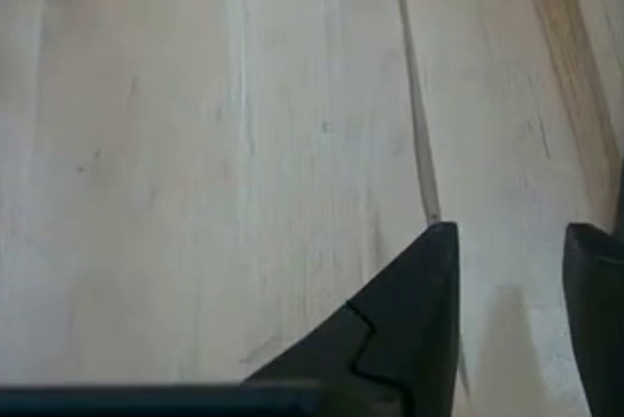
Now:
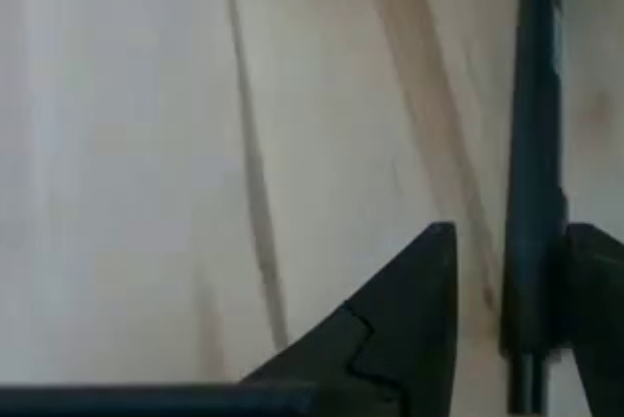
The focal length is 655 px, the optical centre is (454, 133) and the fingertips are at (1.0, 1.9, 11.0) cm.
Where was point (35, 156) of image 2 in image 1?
[237, 111]
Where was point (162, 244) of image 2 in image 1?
[340, 193]
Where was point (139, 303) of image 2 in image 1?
[322, 243]
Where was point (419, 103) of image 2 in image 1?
[566, 75]
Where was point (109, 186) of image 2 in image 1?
[297, 139]
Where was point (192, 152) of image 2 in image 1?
[365, 111]
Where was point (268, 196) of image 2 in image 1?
[431, 153]
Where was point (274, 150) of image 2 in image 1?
[436, 109]
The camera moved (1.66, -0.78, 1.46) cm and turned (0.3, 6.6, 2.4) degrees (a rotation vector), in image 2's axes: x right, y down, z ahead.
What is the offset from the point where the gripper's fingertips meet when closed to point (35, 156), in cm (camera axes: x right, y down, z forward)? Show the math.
In image 1: (237, 111)
Lens distortion: small
Corrected for the turn = (237, 111) rotated by (-0.3, -6.6, -2.4) degrees = (149, 125)
Shift in x = 149 - 35 = 114 px
Pixels from centre = 149 - 454 = -305 px
Depth = (focal length · move right - pixels from centre · move ahead) / shift = (655 · 1.66 - (-305) · 1.46) / 114 = (1087.3 - (-445.3)) / 114 = 1532.6 / 114 = 13.4 cm
Right of the camera = (x - centre x) · depth / focal length = (35 - 454) · 13.4 / 655 = -8.6 cm
Down from the camera = (y - centre y) · depth / focal length = (156 - 133) · 13.4 / 655 = 0.5 cm
From the fingertips = (right, down, depth) - fingertips = (-8.6, 0.5, 13.4) - (1.0, 1.9, 11.0) = (-9.6, -1.4, 2.4) cm
Would closing now pinch that exact spot? no
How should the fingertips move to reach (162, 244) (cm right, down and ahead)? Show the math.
In image 1: (340, 193)
Lens distortion: small
Corrected for the turn = (340, 193) rotated by (-0.3, -6.6, -2.4) degrees = (263, 205)
Shift in x = 263 - 162 = 101 px
Pixels from centre = 263 - 454 = -191 px
Depth = (focal length · move right - pixels from centre · move ahead) / shift = (655 · 1.66 - (-191) · 1.46) / 101 = (1087.3 - (-278.86)) / 101 = 1366.16 / 101 = 13.5 cm
Right of the camera = (x - centre x) · depth / focal length = (162 - 454) · 13.5 / 655 = -6.0 cm
Down from the camera = (y - centre y) · depth / focal length = (244 - 133) · 13.5 / 655 = 2.3 cm
From the fingertips = (right, down, depth) - fingertips = (-6.0, 2.3, 13.5) - (1.0, 1.9, 11.0) = (-7.0, 0.4, 2.5) cm
Would closing now pinch that exact spot? no
